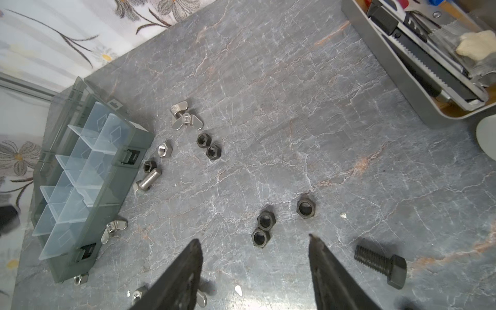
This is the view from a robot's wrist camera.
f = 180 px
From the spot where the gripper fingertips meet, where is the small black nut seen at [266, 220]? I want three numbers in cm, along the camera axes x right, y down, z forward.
(1.7, 3.7, 13.5)
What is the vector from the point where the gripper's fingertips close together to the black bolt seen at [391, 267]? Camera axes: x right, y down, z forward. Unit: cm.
(12.8, 5.3, 6.8)
